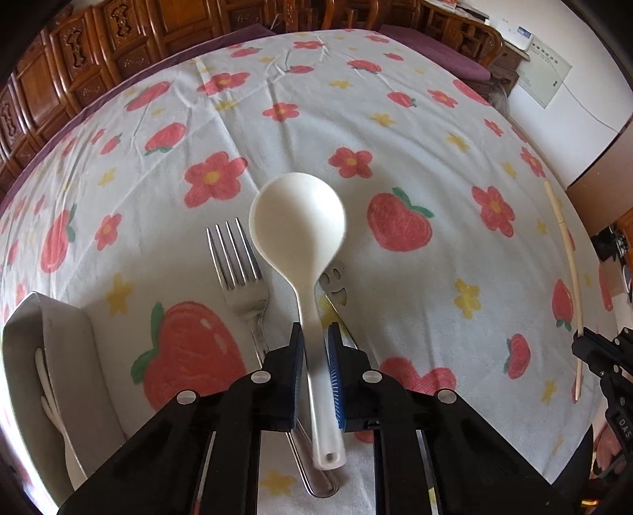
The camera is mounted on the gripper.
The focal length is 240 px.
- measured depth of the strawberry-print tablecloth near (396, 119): 20.4 cm.
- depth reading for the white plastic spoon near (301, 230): 13.9 cm.
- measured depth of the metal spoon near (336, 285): 14.5 cm.
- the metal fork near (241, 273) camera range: 14.5 cm.
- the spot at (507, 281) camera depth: 15.1 cm.
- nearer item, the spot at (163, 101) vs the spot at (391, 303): The spot at (391, 303).
